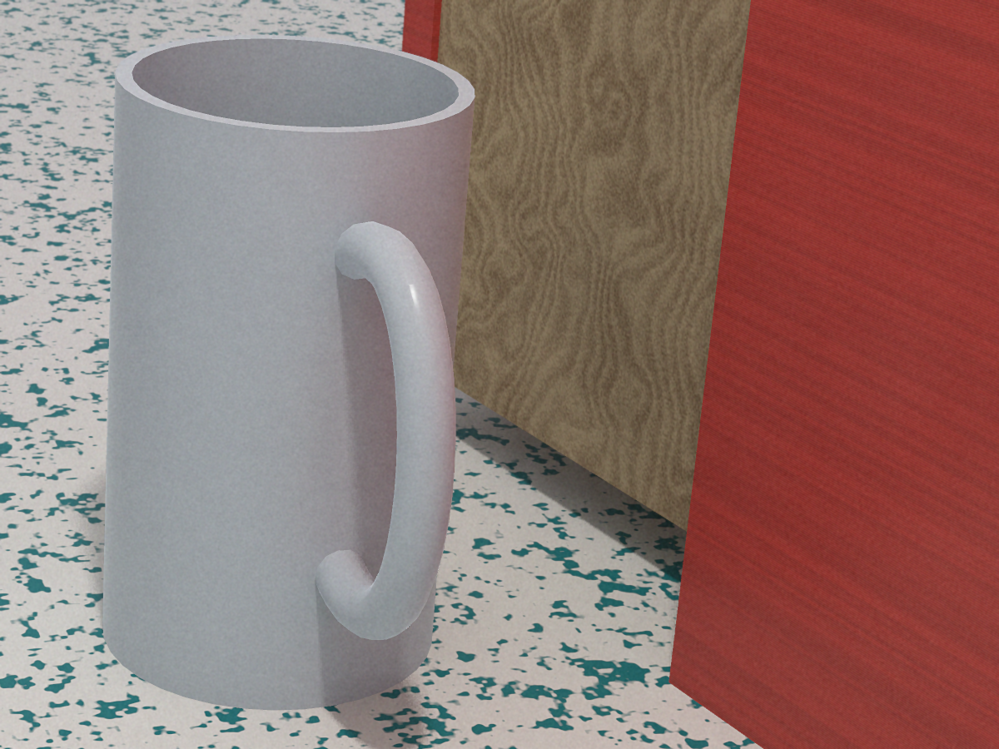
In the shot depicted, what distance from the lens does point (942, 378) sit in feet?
1.345

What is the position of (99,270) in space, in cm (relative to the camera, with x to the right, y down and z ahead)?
(-11.1, -2.9, 67.9)

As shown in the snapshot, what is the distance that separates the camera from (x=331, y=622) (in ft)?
1.507

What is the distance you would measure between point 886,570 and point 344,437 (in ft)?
0.328

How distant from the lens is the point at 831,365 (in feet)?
1.418

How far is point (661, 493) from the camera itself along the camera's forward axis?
52.0cm

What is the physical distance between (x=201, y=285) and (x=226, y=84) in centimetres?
6.0

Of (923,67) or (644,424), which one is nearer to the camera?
(923,67)

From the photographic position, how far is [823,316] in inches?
17.00

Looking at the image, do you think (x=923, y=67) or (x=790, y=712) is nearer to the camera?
(x=923, y=67)

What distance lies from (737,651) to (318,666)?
79mm

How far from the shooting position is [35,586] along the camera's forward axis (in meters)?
0.502

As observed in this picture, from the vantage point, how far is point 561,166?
53.1 centimetres

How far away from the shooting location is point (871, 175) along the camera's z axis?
0.417m

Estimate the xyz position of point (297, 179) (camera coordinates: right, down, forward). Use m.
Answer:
(-0.035, -0.034, 0.424)

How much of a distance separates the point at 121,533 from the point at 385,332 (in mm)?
68

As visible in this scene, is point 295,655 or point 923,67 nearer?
point 923,67

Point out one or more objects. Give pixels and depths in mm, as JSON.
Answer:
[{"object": "mug", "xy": [281, 364], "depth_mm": 437}]
